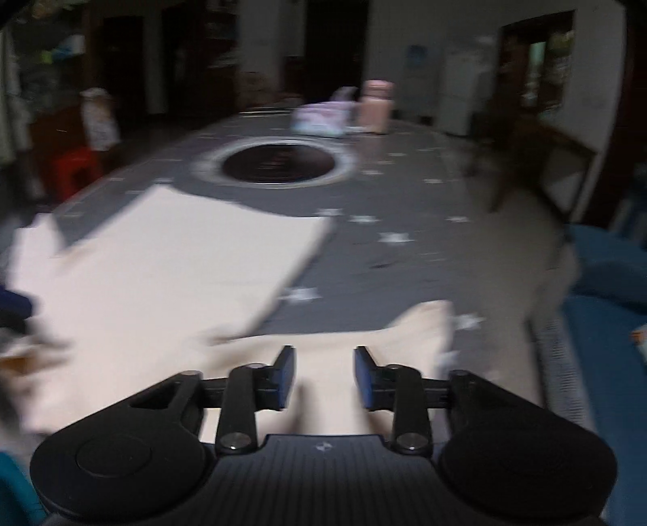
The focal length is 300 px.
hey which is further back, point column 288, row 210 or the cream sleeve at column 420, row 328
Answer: Point column 288, row 210
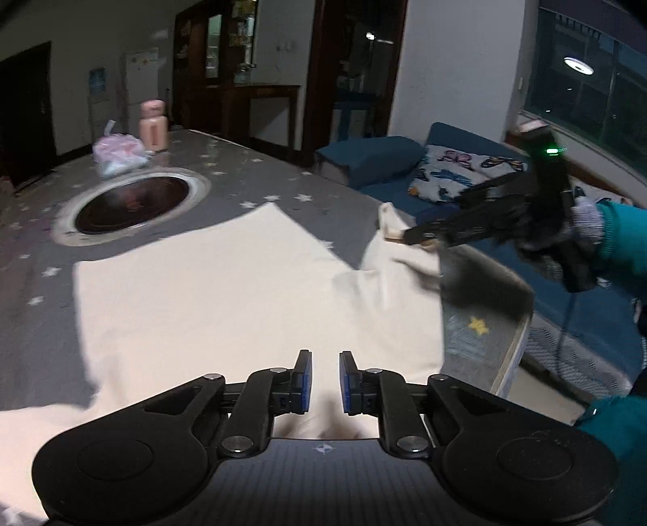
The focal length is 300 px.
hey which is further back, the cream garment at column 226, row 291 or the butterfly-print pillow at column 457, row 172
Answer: The butterfly-print pillow
